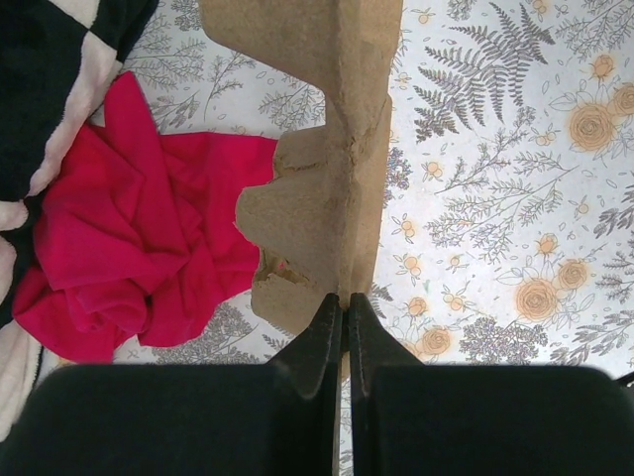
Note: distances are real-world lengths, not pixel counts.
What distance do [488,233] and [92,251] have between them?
1.145ft

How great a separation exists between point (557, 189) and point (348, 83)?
35.4 centimetres

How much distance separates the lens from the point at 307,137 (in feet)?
0.545

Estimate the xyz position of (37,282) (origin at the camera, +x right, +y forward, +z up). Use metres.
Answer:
(-0.255, 0.411, -0.041)

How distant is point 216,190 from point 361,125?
31.4 cm

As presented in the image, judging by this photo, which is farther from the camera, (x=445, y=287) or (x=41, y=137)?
(x=445, y=287)

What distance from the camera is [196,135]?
1.401 ft

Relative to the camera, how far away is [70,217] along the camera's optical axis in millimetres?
363

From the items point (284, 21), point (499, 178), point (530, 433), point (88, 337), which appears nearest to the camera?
point (530, 433)

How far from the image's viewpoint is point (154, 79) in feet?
1.432

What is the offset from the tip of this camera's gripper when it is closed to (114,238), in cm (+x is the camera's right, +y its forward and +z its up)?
(-17.3, 20.7, 2.0)

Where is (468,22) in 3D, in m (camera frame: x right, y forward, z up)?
(0.142, 0.389, 0.203)

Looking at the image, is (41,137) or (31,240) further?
(31,240)

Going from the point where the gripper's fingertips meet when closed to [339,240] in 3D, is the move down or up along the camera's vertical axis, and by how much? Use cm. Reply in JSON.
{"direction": "up", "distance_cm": 2.0}

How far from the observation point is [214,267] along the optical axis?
0.426m

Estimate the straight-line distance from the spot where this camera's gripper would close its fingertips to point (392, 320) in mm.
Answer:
285

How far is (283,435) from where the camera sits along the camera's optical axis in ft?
0.126

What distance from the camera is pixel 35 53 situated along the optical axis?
32.0 cm

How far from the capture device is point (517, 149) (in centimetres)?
39.0

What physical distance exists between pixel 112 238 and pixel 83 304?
0.063 meters

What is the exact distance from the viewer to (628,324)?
0.386 meters

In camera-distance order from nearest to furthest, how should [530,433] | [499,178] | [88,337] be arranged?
[530,433] → [499,178] → [88,337]

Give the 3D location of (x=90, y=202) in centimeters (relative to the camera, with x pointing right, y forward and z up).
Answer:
(-19.0, 37.7, 3.0)

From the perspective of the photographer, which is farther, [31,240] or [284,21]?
[31,240]

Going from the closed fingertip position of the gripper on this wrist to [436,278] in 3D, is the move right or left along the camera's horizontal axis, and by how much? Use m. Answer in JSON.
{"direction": "right", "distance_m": 0.106}

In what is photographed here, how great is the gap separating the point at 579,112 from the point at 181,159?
383mm

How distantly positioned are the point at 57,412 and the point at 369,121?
0.102 m
